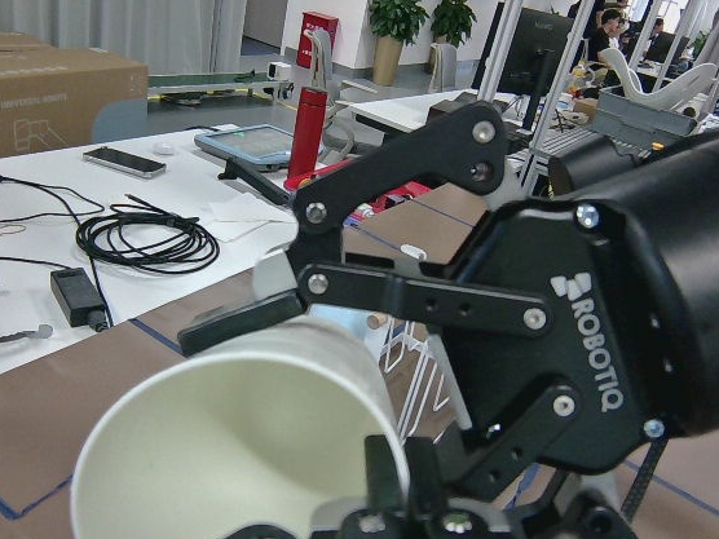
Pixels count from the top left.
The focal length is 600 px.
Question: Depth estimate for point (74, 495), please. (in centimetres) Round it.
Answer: About 15cm

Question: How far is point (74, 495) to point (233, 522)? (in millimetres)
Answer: About 56mm

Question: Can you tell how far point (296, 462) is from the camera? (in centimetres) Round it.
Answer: About 21cm

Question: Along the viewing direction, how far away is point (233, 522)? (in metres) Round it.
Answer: About 0.19m

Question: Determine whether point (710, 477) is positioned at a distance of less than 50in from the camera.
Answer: Yep

